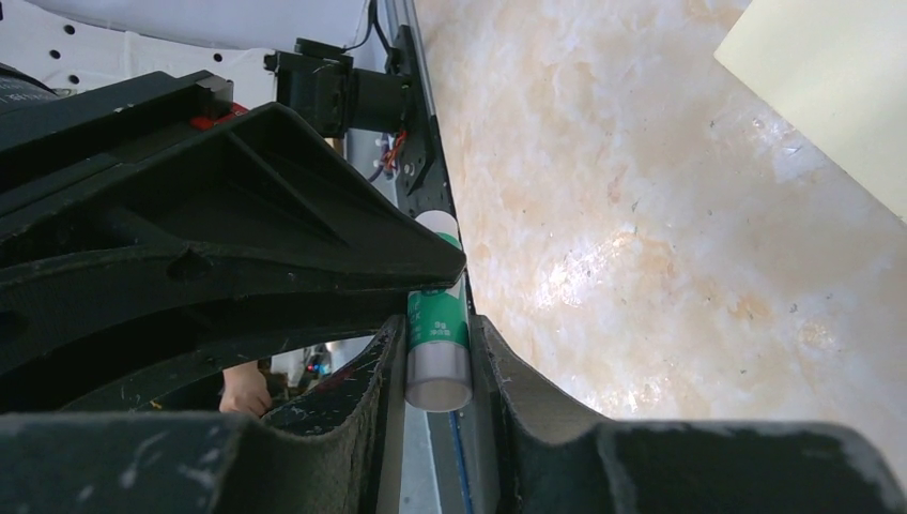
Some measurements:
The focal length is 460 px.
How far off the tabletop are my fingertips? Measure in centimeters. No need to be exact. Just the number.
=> 11
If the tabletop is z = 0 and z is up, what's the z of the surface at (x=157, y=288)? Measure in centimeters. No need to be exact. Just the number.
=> 19
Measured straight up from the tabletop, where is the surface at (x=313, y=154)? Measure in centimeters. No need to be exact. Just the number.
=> 15
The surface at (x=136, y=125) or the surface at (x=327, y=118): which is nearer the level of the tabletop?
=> surface at (x=327, y=118)
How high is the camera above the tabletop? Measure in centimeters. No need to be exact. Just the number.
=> 17
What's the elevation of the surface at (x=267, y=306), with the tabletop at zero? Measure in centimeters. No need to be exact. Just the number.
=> 16
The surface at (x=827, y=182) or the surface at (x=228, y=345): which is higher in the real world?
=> surface at (x=228, y=345)
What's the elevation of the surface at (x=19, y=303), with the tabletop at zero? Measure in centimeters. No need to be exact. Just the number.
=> 21
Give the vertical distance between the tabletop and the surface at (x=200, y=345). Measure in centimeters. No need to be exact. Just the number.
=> 18
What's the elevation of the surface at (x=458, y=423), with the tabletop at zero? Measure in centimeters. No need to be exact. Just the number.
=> 0
